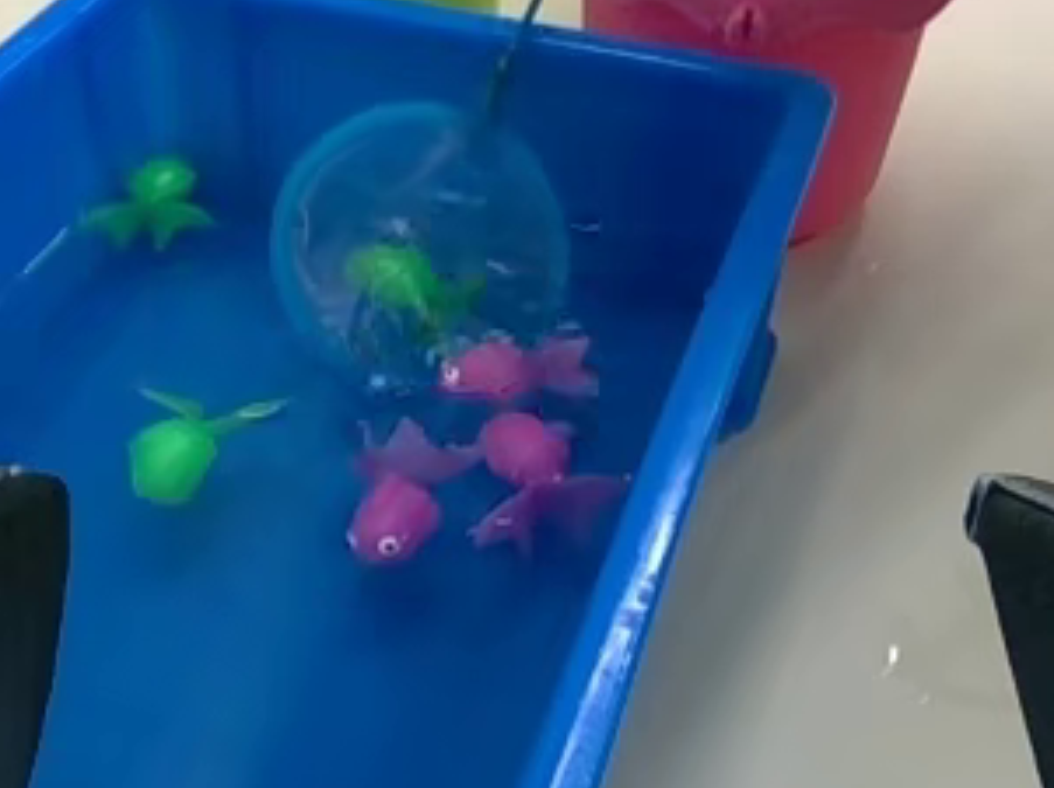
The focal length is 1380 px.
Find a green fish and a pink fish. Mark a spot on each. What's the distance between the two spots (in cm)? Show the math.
Green fish: at (155, 204), depth: about 37.9 cm
Pink fish: at (505, 372), depth: about 32.9 cm
Gap across the image: about 10.7 cm
Depth gap = 37.9 - 32.9 = 5.0 cm
Distance = sqrt(gap across the image^2 + depth gap^2) = sqrt(10.7^2 + 5.0^2) = 11.8 cm
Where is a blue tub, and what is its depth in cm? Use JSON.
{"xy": [320, 758], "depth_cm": 25.9}
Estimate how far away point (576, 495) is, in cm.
30.2
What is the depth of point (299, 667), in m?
0.275
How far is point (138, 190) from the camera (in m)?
0.377
